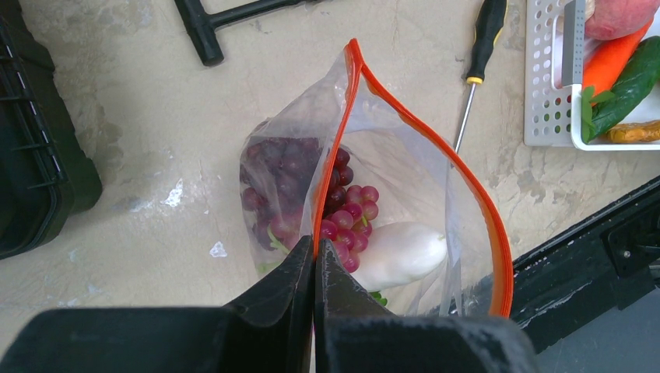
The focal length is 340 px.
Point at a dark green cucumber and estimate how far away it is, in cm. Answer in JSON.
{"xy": [640, 75], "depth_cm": 39.0}
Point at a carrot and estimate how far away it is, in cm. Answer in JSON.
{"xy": [603, 69], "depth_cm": 38.2}
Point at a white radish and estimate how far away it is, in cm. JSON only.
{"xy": [404, 254], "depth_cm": 28.1}
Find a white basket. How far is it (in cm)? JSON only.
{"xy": [553, 108], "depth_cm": 35.8}
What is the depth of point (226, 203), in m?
0.345
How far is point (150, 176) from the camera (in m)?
0.329
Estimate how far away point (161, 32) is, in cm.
32.2
